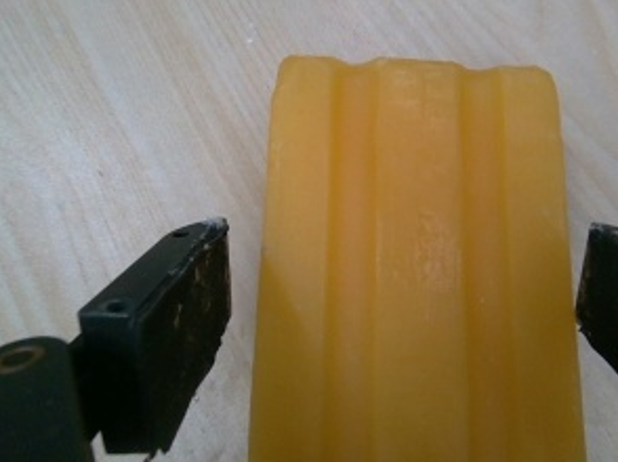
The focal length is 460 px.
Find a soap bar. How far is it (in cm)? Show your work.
Location: (417, 366)
Edge pixels: (261, 259), (568, 259)
Size in the image = 568 - 261 = 307 px
Physical size ≈ 7.1 cm
Distance from the camera = focal length · physical size / size in the image = 460 · 7.1 / 307 = 10.6 cm
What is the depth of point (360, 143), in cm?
10.9
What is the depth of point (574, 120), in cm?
14.4
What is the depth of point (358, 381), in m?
0.10
